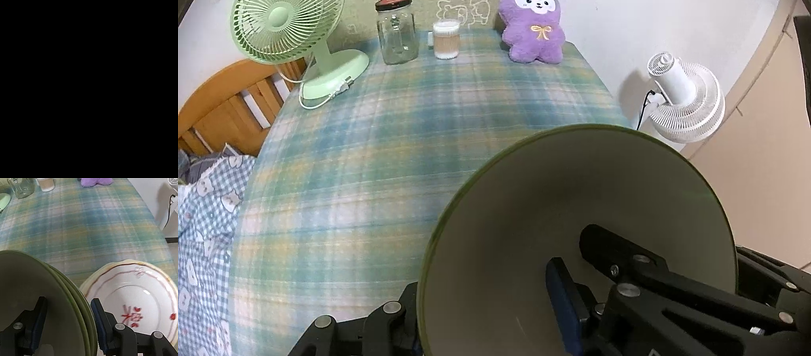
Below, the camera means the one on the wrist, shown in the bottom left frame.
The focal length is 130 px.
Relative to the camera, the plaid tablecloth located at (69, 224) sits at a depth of 0.342 metres.
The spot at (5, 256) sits 0.085 metres from the camera.
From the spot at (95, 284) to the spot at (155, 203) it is 0.768 metres.
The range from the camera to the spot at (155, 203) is 0.690 metres.
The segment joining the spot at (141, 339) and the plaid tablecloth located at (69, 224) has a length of 0.327 metres.
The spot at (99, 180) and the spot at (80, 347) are 0.488 metres apart.
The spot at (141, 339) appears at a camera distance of 0.072 metres.
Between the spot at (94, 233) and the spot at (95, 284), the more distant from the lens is the spot at (94, 233).
